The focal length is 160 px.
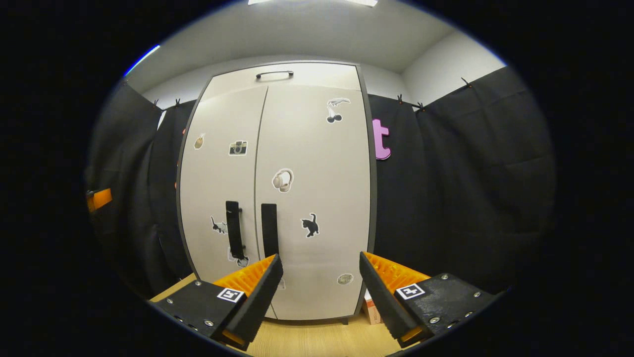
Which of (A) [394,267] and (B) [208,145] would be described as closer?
(A) [394,267]

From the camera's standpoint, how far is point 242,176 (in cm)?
37.4

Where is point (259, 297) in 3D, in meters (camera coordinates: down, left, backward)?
(0.089, 0.040, -0.076)

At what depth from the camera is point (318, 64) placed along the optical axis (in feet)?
1.451

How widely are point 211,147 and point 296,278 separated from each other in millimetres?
481

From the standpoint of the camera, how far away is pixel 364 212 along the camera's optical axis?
407 millimetres

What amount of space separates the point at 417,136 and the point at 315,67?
0.962 m

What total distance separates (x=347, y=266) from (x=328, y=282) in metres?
0.080

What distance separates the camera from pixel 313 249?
37.6 cm

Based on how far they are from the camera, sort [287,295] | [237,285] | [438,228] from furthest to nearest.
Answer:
1. [438,228]
2. [287,295]
3. [237,285]

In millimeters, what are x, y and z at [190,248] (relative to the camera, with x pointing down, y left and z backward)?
(244, 418, -354)

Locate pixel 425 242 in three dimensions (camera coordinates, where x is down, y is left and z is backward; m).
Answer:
(0.473, -0.742, -0.851)

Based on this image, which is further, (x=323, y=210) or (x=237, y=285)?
(x=323, y=210)

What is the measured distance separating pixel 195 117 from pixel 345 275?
2.406 ft

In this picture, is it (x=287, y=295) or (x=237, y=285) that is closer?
(x=237, y=285)

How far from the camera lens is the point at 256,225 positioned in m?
0.368

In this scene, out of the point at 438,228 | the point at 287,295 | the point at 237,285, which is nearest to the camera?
the point at 237,285

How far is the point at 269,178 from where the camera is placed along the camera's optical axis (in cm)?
37.4

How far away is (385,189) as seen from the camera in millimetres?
948

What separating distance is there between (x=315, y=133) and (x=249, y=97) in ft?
0.827

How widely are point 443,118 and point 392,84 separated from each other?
1331 mm

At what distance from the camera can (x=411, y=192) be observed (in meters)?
0.936

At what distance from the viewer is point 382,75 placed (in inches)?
65.35
